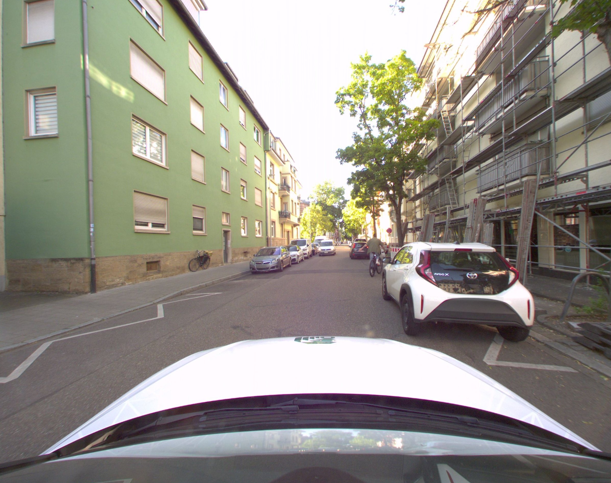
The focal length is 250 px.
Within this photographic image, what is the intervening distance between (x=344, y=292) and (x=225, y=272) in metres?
7.91

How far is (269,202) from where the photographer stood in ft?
88.8

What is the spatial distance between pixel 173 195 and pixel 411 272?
11.7m

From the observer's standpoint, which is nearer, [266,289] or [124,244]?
[266,289]

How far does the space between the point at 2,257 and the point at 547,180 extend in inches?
673

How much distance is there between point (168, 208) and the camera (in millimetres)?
11789

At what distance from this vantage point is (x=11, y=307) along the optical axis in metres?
6.57

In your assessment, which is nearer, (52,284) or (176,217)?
(52,284)

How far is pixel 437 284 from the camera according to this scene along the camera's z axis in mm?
3707

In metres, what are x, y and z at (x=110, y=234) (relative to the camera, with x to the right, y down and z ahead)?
(-6.82, -0.23, 8.86)

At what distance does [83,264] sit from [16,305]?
5.61ft

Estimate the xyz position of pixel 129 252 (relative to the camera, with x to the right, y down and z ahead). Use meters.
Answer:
(-6.67, 0.41, 9.61)

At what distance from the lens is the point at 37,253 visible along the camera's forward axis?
8303mm

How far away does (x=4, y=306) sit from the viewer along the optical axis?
259 inches

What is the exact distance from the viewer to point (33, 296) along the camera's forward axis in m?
7.71

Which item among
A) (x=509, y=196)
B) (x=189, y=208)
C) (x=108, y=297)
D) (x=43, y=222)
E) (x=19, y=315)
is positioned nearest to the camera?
(x=19, y=315)

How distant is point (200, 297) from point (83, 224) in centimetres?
445

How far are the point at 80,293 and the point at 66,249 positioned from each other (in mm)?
1457

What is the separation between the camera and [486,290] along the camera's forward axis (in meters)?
3.53

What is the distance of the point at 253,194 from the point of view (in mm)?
22399

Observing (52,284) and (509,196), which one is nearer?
(52,284)

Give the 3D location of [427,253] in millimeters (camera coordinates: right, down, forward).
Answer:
(1975, 196, 3968)

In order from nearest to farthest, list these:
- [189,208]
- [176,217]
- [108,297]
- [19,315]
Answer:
1. [19,315]
2. [108,297]
3. [176,217]
4. [189,208]
